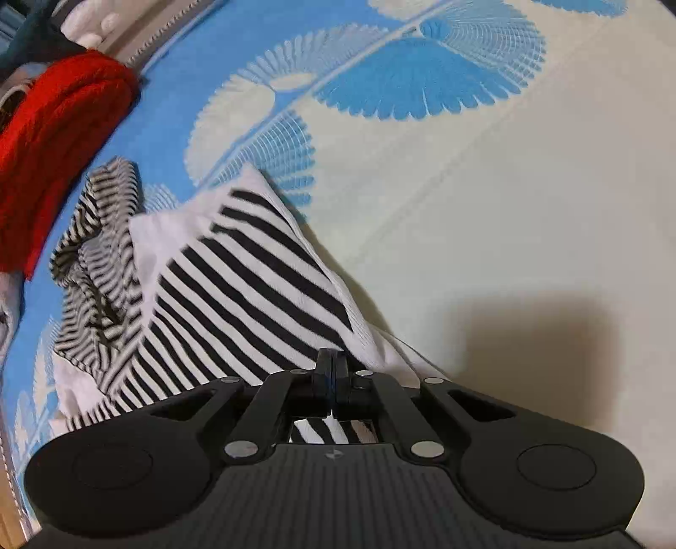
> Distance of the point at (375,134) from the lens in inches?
8.8
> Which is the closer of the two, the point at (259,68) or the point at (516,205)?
point at (516,205)
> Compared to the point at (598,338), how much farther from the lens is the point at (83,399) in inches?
6.0
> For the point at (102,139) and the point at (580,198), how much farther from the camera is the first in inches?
13.5
